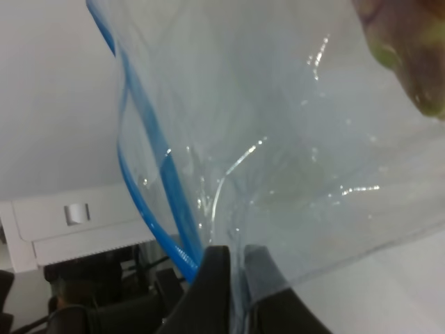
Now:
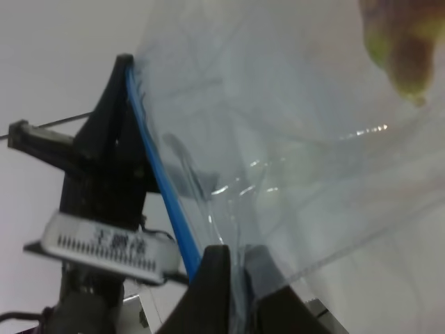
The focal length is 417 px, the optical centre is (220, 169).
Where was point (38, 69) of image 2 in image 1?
out of view
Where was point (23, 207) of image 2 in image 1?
out of view
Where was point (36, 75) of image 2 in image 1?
out of view
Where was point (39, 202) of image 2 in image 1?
out of view
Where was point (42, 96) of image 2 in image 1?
out of view
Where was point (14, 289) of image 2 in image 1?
out of view
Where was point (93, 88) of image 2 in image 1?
out of view
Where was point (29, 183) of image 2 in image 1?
out of view
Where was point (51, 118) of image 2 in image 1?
out of view
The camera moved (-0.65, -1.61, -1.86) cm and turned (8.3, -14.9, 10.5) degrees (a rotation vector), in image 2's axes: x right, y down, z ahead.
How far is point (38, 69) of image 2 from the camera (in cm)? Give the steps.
Same point in image 1: out of view, so can't triangulate
Depth: about 63.9 cm
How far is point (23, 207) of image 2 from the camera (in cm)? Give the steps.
Same point in image 1: out of view, so can't triangulate
Depth: about 70.3 cm
